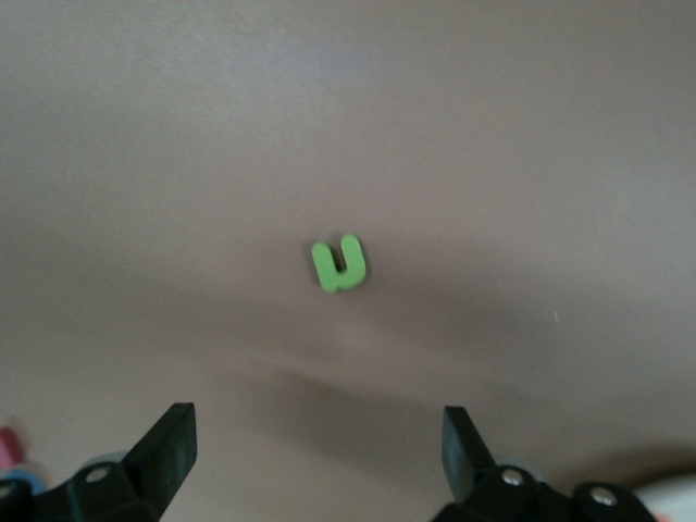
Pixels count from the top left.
The distance between the camera and point (536, 289) comes out to 20.9 centimeters.
Point (76, 34) has a depth from the camera of 19.6 centimeters.
The range from the camera to point (564, 444) is 22.5 centimeters.
Point (607, 372) is at a depth of 21.6 centimeters.
Judging by eye, point (350, 227) is 20.7 centimeters from the camera.
The distance from the camera to point (231, 218) is 20.8 centimeters.
The depth of point (421, 271) is 21.0 centimeters.
